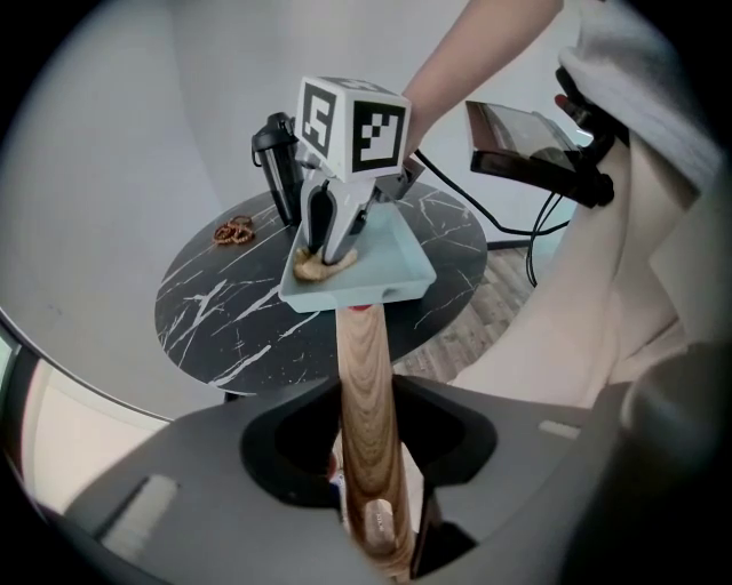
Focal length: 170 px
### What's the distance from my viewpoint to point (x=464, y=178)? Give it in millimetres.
871mm

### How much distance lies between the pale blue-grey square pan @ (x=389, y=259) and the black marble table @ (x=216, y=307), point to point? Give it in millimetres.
259mm

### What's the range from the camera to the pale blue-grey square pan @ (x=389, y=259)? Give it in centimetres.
23.6cm

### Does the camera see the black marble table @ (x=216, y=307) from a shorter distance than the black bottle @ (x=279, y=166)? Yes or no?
yes

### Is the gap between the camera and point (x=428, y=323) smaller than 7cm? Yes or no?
no

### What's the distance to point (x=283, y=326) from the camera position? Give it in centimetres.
18.0cm

